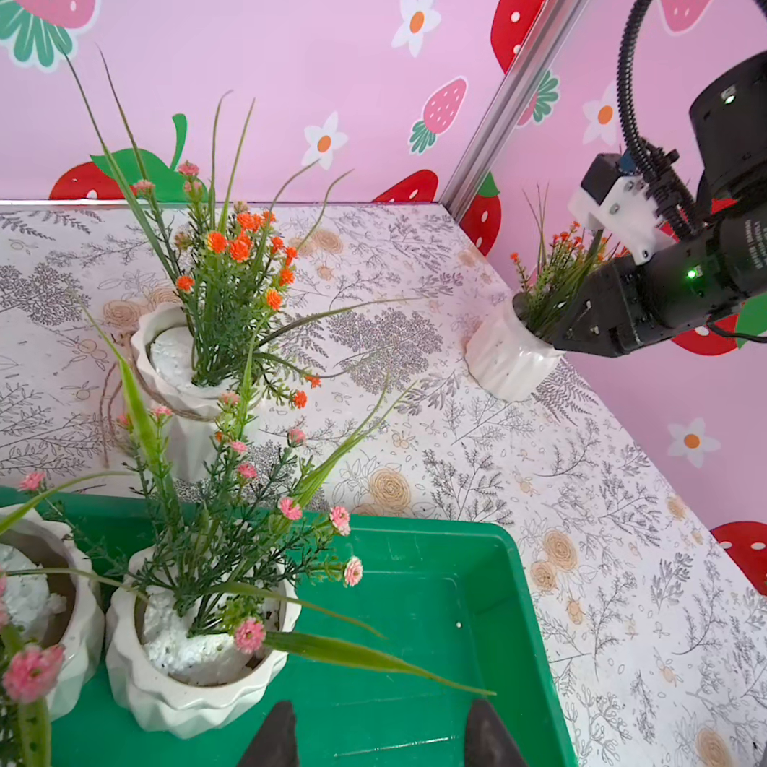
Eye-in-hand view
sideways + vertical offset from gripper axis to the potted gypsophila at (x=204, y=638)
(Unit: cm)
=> 9 centimeters to the left / 10 centimeters down.
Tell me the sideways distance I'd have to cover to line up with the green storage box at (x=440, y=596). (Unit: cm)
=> 4 centimeters to the right.
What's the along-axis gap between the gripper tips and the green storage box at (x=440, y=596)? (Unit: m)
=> About 0.22 meters.
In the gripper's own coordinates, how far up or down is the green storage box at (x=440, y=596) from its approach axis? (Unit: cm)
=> 18 centimeters down.
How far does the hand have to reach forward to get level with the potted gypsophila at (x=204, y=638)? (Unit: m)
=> About 0.11 meters.
